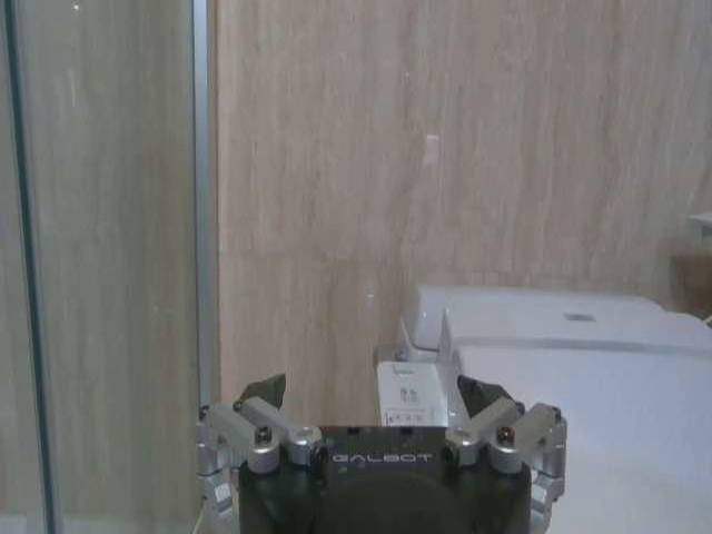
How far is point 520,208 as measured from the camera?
72.3 centimetres

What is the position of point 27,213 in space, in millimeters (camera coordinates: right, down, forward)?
(-319, -44, 351)

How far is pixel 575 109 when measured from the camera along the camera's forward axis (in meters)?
0.70

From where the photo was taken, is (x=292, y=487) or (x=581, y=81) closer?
(x=292, y=487)

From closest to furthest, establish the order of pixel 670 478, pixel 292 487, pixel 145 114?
pixel 292 487 < pixel 670 478 < pixel 145 114

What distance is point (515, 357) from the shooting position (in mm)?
425

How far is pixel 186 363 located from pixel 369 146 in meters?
0.47

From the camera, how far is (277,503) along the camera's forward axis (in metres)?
0.11

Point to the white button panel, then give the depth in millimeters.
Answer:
[414, 398], 477 millimeters

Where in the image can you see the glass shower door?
(100, 256)

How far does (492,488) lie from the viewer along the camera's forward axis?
114 millimetres

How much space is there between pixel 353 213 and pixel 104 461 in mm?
612

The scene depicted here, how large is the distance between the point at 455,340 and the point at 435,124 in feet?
1.22

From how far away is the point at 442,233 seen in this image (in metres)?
0.72

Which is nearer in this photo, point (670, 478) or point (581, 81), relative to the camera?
point (670, 478)

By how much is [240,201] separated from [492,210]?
0.49 m

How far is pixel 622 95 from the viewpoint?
683 mm

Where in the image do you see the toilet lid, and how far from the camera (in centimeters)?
[601, 379], 39.9 centimeters

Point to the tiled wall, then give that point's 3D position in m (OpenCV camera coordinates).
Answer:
(445, 156), at (0.171, -0.170, 0.705)

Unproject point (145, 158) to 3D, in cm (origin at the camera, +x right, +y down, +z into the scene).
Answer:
(-39.0, -15.8, 66.6)

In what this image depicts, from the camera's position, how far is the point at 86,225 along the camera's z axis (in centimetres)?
67.9
